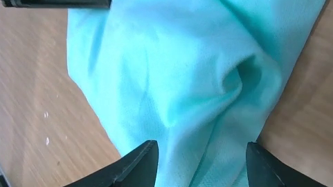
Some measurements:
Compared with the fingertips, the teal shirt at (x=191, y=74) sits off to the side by five millimetres left.
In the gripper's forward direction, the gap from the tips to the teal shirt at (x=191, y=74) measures twenty-six millimetres.
